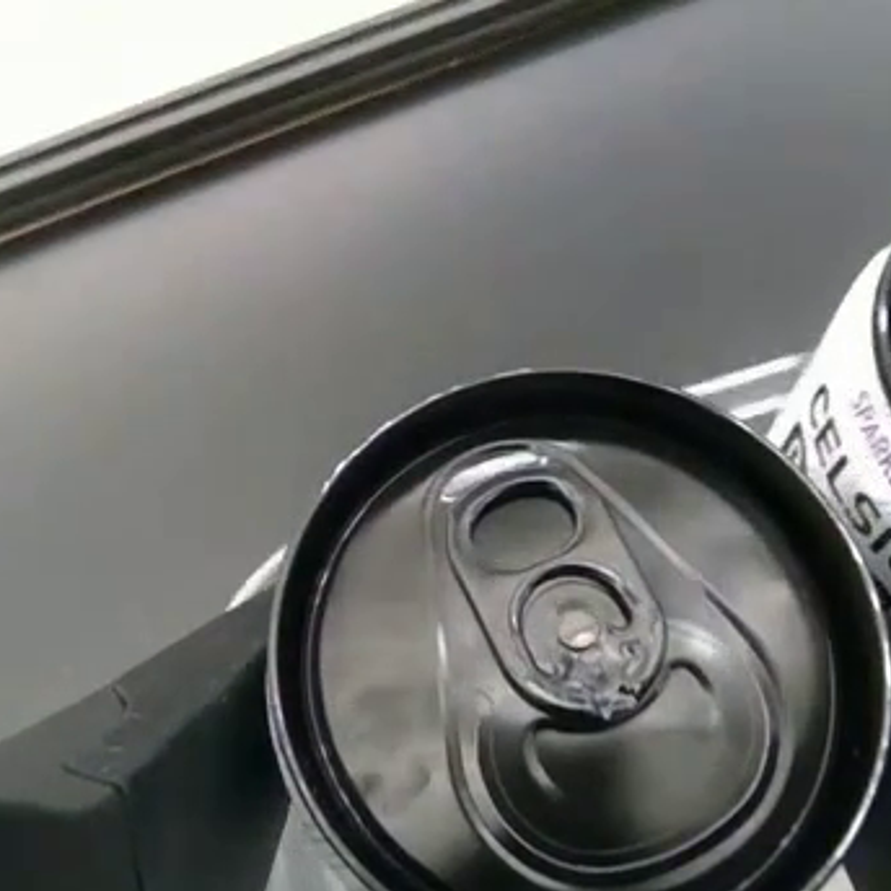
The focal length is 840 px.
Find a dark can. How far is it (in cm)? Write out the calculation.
Pixel: (584, 656)
Edges: (270, 652), (887, 652)
Span in the image = 887 - 270 = 617 px
Real span: about 5.9 cm
Depth = focal length * real span / span in the image = 840 * 5.9 / 617 = 8.0 cm
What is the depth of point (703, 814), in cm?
7.6
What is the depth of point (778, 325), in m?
0.29
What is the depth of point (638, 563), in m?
0.09
